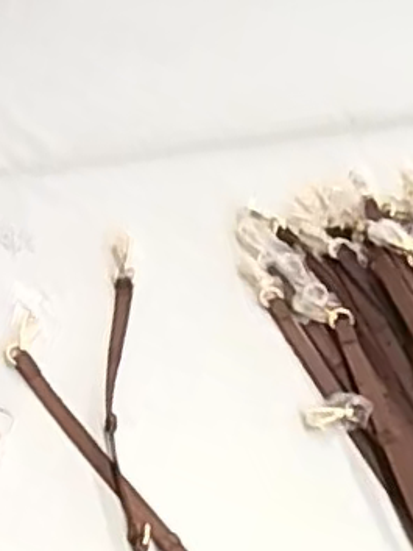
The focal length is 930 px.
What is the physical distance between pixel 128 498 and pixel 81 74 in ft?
1.505

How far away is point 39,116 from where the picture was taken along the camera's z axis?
3.100 feet

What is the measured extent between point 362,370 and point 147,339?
195 millimetres

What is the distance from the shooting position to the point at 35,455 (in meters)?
0.749

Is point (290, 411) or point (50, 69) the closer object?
point (290, 411)

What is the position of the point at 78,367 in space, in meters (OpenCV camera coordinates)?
(-0.112, 0.080, 0.804)

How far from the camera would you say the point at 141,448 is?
767 millimetres

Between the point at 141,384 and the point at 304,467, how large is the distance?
15.8 cm

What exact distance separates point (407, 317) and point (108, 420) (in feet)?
0.924

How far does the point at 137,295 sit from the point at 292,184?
20.3cm

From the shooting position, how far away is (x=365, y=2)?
1.388 m

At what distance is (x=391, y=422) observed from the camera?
0.810 meters

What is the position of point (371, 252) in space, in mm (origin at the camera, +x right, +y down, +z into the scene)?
(152, -20, 889)

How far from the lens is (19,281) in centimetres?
84.8

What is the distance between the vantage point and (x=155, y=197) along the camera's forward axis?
0.918 metres

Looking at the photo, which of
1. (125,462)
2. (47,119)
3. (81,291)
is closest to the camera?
(125,462)

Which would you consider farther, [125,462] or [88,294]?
[88,294]

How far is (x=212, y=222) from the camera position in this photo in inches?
36.00

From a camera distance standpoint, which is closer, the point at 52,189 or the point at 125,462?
the point at 125,462

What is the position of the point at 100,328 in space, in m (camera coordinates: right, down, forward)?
(-0.096, 0.048, 0.834)

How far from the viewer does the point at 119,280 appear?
0.868 m

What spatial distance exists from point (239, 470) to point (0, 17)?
0.576 m

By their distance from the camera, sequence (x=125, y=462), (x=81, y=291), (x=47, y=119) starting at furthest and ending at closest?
(x=47, y=119)
(x=81, y=291)
(x=125, y=462)
